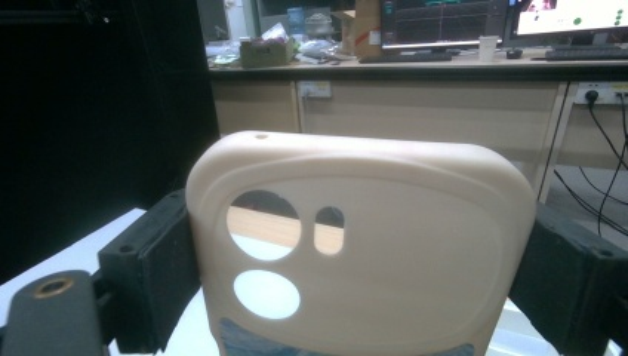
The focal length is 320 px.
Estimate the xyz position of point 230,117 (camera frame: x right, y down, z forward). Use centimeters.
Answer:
(-52.7, -37.9, 202.7)

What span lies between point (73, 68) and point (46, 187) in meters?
0.429

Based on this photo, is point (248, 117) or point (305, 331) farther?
point (248, 117)

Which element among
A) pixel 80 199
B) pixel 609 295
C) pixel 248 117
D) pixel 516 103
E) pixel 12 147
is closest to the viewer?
pixel 609 295

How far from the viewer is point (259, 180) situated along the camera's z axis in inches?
2.89

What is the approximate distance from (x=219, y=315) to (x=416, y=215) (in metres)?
0.059

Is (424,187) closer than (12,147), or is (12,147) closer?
(424,187)

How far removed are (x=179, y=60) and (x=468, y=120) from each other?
1.297 m

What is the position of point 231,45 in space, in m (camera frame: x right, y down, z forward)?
(-0.570, -0.922, 2.228)

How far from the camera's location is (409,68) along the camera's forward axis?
1.365 metres

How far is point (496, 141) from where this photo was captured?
1449 mm

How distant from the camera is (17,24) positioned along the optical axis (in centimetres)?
97.7

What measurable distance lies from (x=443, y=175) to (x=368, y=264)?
27mm

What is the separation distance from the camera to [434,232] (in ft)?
0.237

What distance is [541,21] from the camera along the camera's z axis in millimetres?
1485

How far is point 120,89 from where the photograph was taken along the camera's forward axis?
52.11 inches

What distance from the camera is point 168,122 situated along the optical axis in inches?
57.02

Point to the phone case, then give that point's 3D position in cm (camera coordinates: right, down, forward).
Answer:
(385,223), at (1.6, 1.0, 7.3)
